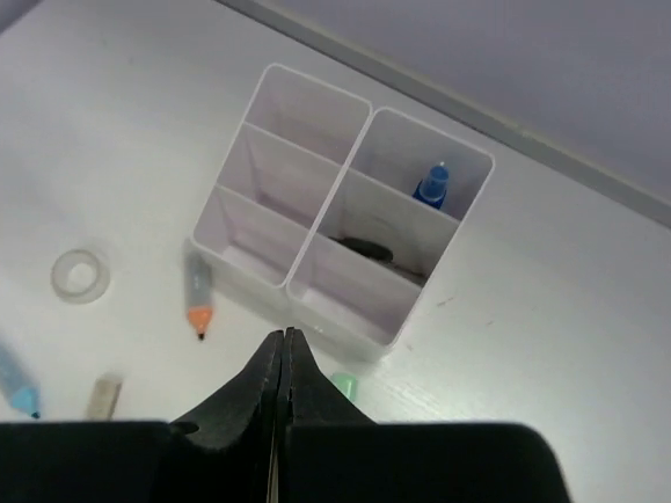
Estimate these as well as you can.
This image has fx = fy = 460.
How wide should I open the fingers to get around the organiser at (321, 170), in inches? 7.9
Now determine: the blue-capped bottle at (430, 191) or the light-blue marker at (0, 362), which is farther from the camera? light-blue marker
